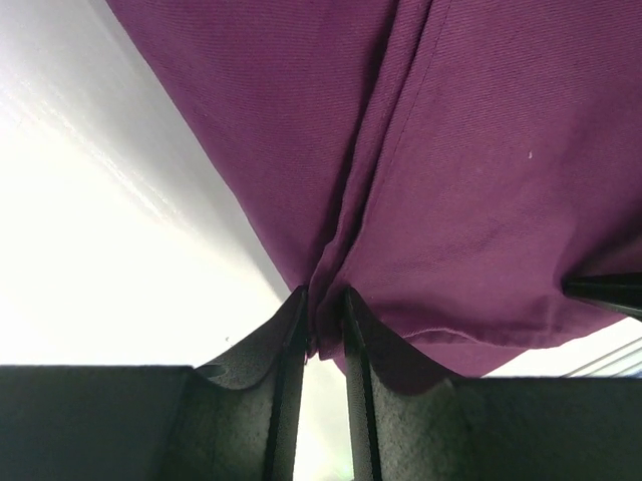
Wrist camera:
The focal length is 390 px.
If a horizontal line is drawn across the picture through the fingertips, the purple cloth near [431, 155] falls above it.
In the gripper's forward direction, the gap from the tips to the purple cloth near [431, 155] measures 1.2 in.
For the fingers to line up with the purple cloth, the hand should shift 1.5 in to the right.
